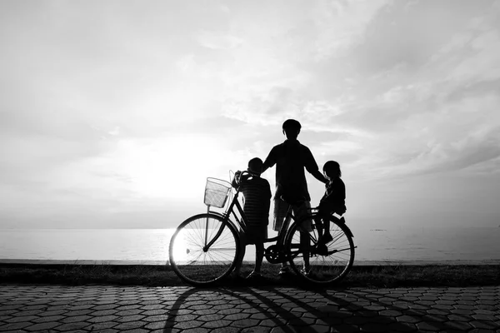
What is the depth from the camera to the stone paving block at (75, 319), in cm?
293.0
